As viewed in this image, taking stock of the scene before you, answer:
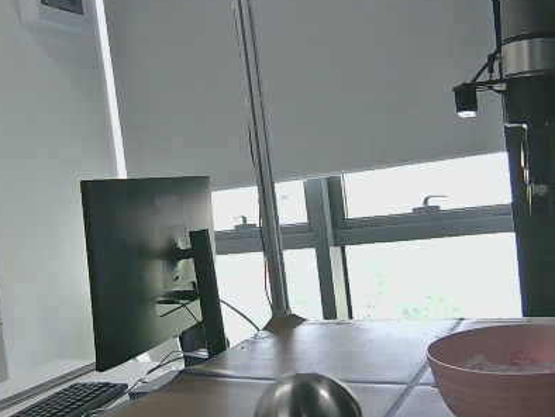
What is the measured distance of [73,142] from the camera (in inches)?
110.17

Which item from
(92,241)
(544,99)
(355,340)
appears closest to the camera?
(544,99)

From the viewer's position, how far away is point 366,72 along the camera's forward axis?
2.579m

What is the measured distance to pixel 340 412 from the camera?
136mm

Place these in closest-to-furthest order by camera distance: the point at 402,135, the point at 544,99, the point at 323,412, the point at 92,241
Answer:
the point at 323,412, the point at 544,99, the point at 92,241, the point at 402,135

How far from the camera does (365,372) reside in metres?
1.008

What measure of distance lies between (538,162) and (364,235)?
6.850 ft

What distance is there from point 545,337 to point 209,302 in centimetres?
68.2

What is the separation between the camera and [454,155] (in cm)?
247.1

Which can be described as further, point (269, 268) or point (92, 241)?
point (269, 268)

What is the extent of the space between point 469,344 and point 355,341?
16.58 inches

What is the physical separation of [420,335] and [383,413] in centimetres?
38.6

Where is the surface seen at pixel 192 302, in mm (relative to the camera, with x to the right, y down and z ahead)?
(-181, 199, 1379)

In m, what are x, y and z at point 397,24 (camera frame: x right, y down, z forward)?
(0.455, -0.696, 2.518)

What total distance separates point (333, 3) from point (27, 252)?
5.024 feet

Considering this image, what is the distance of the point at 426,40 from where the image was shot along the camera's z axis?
248.0 cm

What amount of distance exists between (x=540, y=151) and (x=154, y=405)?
0.642 metres

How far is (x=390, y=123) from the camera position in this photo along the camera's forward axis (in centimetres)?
255.5

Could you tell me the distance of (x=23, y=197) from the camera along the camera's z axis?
2496 mm

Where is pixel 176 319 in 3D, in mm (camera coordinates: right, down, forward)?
(-203, 223, 1309)

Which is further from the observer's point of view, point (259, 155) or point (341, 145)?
point (341, 145)

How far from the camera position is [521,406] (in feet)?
2.048

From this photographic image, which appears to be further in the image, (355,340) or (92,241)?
(355,340)
